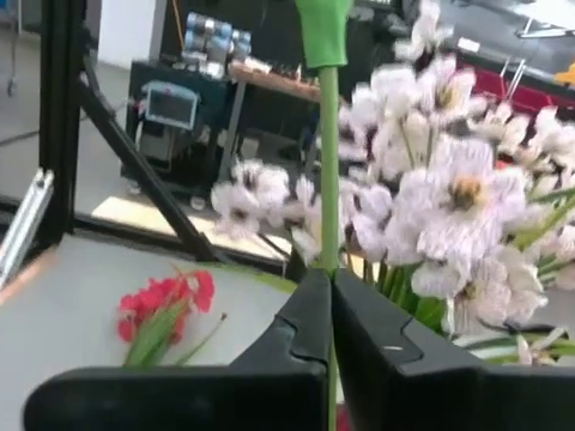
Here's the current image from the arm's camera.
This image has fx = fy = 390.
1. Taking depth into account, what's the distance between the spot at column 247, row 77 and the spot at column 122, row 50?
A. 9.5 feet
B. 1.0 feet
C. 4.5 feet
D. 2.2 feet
A.
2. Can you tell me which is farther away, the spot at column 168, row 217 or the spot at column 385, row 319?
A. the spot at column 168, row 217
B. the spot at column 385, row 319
A.
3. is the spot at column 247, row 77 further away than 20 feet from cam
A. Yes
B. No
B.
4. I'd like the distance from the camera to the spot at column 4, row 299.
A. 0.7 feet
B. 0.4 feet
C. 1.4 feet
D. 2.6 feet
C.
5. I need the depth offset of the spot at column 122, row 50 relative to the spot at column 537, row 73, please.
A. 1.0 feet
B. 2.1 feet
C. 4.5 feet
B.
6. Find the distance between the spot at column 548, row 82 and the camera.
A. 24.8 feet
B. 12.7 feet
B.
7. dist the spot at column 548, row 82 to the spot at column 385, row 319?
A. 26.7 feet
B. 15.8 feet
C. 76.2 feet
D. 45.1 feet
B.
